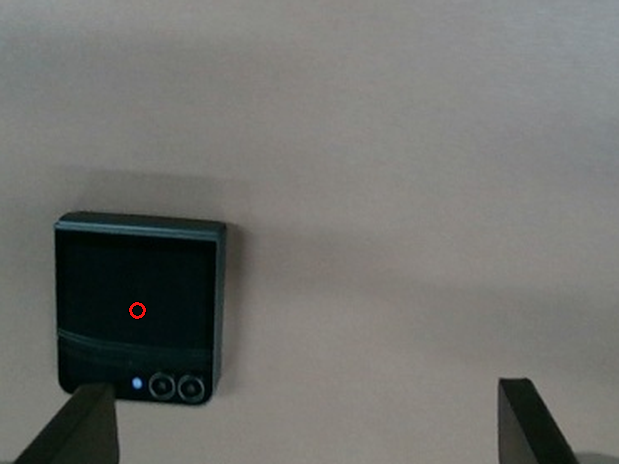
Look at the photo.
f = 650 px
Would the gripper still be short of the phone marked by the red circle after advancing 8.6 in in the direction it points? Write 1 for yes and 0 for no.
0
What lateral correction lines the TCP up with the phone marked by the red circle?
For the phone marked by the red circle: 3.1 in left.
